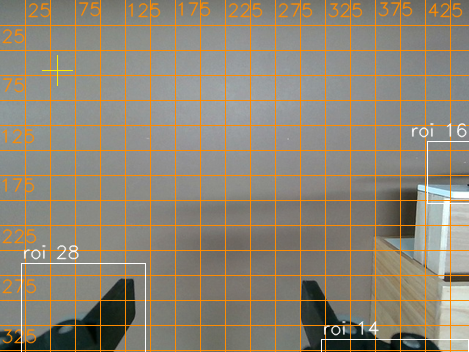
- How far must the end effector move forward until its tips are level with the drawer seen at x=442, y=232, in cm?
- 24.4 centimeters.
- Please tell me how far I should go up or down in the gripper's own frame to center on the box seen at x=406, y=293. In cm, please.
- Down by 15.2 centimeters.
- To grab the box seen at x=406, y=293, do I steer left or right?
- Right.
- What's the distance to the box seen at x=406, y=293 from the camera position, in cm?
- 46.4 centimeters.
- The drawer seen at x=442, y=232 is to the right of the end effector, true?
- Yes.
